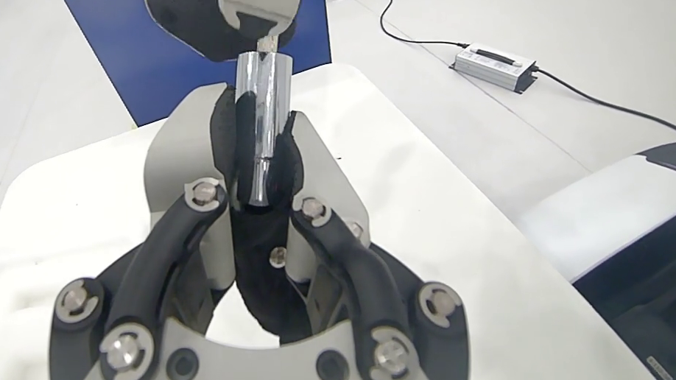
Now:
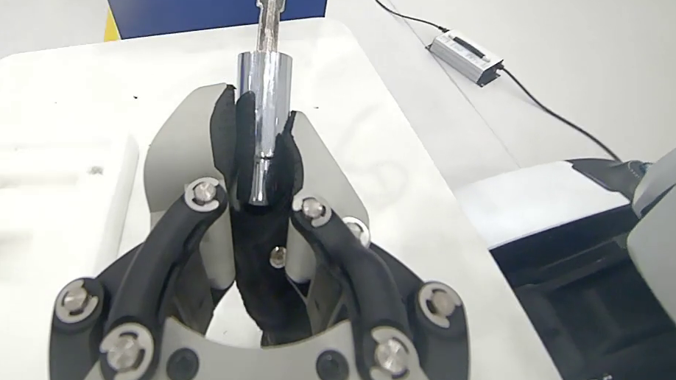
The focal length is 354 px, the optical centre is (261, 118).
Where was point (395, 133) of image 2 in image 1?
[431, 169]
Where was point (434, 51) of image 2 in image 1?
[459, 68]
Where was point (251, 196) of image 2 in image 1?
moved
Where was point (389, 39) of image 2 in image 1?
[409, 67]
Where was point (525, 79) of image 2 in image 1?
[565, 77]
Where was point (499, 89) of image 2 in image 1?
[541, 92]
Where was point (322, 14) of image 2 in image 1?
[328, 60]
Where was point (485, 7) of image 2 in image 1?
[501, 14]
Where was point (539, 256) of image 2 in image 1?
[640, 271]
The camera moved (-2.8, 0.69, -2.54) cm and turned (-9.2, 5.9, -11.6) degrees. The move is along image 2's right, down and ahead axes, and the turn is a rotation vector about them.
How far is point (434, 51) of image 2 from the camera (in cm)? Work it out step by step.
In image 1: (459, 68)
Lens distortion: small
Corrected for the turn = (459, 68) rotated by (9.2, -5.9, 11.6) degrees = (430, 50)
Parallax in x = 430 - 434 = -4 px, too small to triangulate
Depth by eye ≈ 154.7 cm
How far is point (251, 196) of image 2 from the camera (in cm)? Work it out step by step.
In image 1: it moved, so can't triangulate
Depth by eye ≈ 10.5 cm
